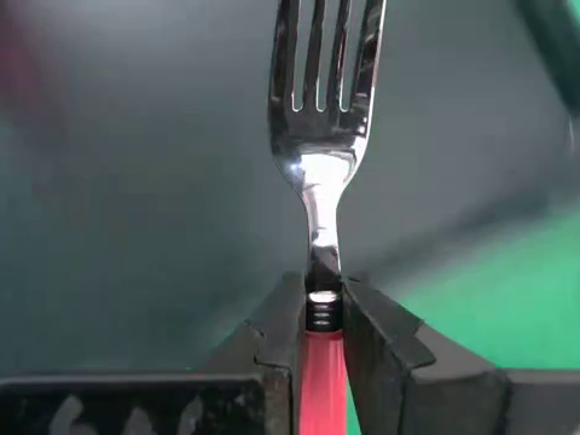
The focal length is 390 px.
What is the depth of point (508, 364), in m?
0.27
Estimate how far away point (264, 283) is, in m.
0.24
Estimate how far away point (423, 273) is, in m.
0.27
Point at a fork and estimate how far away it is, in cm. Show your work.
Pixel: (319, 134)
Edges: (273, 156), (357, 167)
Span in pixels = √((357 − 273)² + (167 − 156)²) = 85 px
Real span ≈ 2.4 cm
Distance from the camera = focal length × real span / span in pixels = 390 × 2.4 / 85 = 11.0 cm
